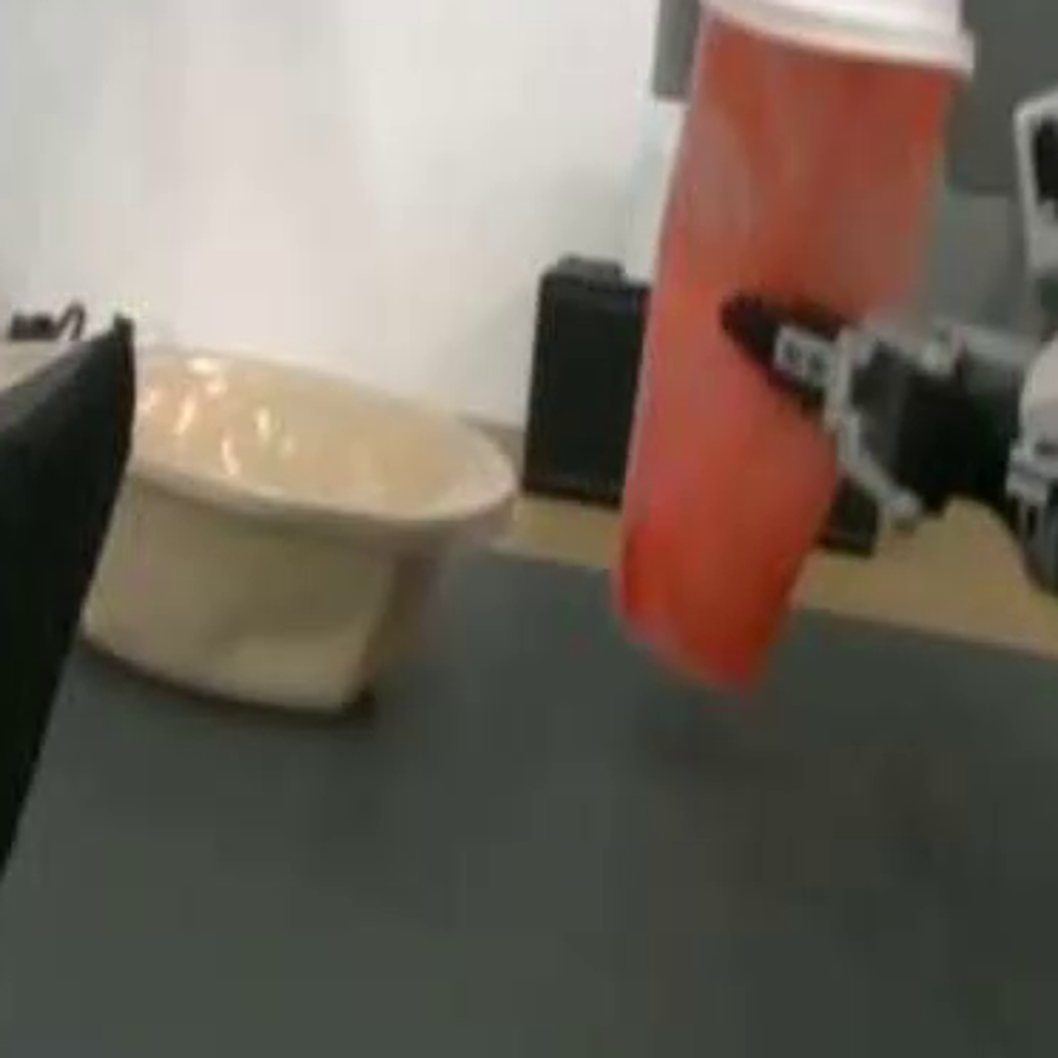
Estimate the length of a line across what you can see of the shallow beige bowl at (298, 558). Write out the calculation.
Real size: about 13.0 cm
Edges: (266, 705), (337, 380)
Size in the image = sqrt((337 - 266)^2 + (705 - 380)^2) = 333 px
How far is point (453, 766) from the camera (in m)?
0.45
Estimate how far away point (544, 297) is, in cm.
77.4
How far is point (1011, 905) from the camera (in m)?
0.42
